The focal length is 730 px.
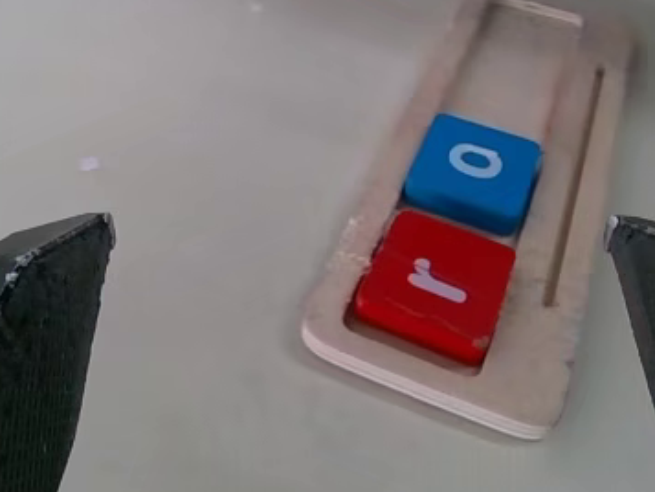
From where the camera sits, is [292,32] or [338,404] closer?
[338,404]

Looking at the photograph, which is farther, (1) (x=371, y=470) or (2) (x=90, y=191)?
(2) (x=90, y=191)

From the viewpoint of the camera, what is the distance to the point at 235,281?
0.183 m

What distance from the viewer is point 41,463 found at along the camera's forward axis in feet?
0.252

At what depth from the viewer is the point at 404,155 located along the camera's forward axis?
21.1cm

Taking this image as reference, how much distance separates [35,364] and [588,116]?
20.3cm

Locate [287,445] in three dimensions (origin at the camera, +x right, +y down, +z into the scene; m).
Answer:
(-0.009, 0.043, 0.160)

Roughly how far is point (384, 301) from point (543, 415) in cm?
4.3

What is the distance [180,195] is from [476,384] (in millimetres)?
92

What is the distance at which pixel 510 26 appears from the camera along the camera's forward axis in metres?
0.263

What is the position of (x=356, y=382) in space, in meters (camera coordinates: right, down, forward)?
(0.007, 0.031, 0.170)

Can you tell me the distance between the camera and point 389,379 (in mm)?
170

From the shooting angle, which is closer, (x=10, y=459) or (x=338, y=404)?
(x=10, y=459)

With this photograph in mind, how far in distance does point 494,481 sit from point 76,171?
5.30 inches

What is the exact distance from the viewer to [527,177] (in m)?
0.199

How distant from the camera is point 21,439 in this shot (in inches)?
2.85

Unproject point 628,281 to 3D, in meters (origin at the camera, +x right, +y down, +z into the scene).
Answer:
(0.042, 0.005, 0.103)

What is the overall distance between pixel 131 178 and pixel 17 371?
0.135 metres

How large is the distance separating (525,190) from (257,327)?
3.18 inches

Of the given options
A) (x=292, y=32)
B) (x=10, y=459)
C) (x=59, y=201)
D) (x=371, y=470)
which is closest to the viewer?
(x=10, y=459)

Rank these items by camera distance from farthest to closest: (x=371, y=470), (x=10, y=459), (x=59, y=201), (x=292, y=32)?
(x=292, y=32) → (x=59, y=201) → (x=371, y=470) → (x=10, y=459)

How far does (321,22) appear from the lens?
25.6 centimetres

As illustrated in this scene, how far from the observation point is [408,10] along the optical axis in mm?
265
